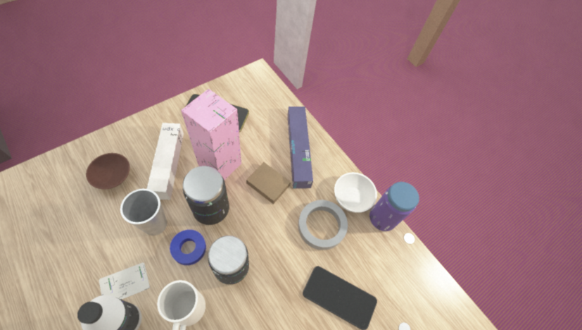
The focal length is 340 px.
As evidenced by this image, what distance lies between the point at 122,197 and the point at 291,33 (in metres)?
1.445

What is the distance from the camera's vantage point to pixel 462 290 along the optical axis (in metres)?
0.720

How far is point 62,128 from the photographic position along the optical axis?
1880 mm

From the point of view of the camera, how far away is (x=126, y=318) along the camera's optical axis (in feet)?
1.869

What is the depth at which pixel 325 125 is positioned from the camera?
2044mm

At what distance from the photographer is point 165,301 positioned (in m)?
0.607

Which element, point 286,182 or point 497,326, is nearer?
point 286,182

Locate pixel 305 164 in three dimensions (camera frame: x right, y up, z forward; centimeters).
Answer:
(3.5, 0.1, 78.8)

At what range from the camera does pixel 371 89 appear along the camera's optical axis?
2.212m

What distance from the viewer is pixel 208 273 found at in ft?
2.275

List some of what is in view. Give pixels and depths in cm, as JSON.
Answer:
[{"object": "bowl", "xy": [108, 170], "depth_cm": 77.8}, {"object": "box", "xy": [268, 182], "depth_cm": 78.0}, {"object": "jar", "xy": [394, 206], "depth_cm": 66.1}]

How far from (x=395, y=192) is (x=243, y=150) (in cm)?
37.5

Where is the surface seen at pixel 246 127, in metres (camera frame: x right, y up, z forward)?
(-0.113, 0.095, 0.871)

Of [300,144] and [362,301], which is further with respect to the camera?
[300,144]

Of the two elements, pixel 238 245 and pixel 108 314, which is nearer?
pixel 108 314

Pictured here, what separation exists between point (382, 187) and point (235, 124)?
1.369 m

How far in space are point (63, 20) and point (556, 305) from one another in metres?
3.301

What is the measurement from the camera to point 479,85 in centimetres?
231.6
